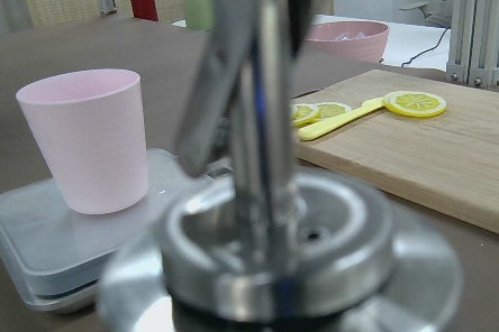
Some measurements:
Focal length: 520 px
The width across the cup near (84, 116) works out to 0.065 m.
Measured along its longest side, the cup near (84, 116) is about 0.103 m.
